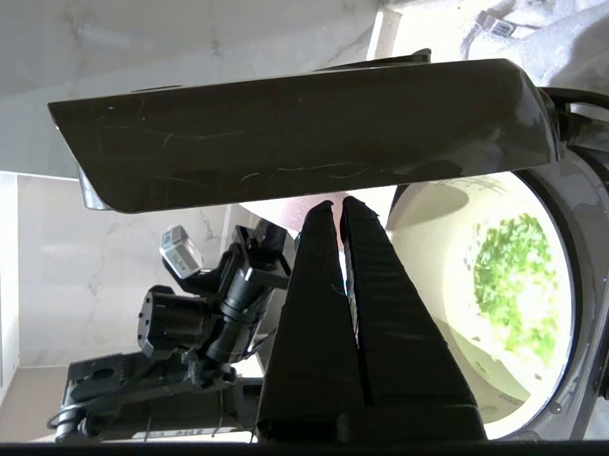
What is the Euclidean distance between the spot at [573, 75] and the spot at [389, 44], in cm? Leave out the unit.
42.4
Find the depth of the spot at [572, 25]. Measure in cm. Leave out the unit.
40.9
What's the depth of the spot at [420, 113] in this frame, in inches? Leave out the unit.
5.7
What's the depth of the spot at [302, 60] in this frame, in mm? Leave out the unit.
758
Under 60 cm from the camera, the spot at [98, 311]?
No
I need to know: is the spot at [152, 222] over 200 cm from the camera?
No
